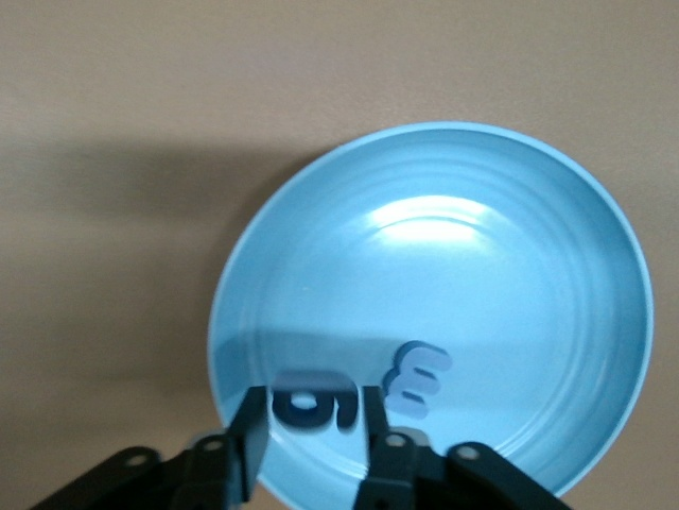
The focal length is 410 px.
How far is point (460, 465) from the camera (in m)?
0.103
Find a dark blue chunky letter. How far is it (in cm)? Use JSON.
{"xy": [309, 404], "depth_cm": 16.2}
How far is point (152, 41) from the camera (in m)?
0.170
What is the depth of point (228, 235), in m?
0.187
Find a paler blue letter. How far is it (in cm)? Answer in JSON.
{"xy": [416, 379], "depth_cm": 19.6}
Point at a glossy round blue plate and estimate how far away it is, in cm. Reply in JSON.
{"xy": [447, 309], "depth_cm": 19.4}
